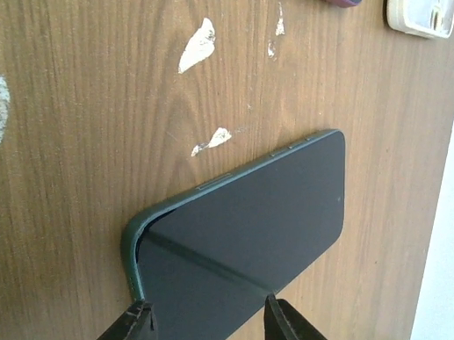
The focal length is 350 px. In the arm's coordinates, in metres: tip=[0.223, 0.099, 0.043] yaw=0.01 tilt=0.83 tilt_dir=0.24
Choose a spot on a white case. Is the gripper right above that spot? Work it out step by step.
White case: at (421, 11)
Spot straight below the gripper: (148, 283)
Offset right in the picture ~ 0.274 m
Offset up in the picture ~ 0.123 m
Picture right, in the arm's axes = (cos(yaw), sin(yaw)) = (cos(0.01), sin(0.01)) = (1.000, 0.010)
Picture up, in the arm's axes = (-sin(yaw), cos(yaw)) = (-0.010, 1.000)
Move = offset right * picture right + offset up * picture up = 0.274 * (1.000, 0.010) + 0.123 * (-0.010, 1.000) = (0.273, 0.126) m
Target = tip + move = (0.223, 0.099) + (0.273, 0.126) = (0.496, 0.225) m
Length of the move = sqrt(0.273**2 + 0.126**2) = 0.301 m
Lined up (within 0.02 m)? 0.301 >= 0.02, so no
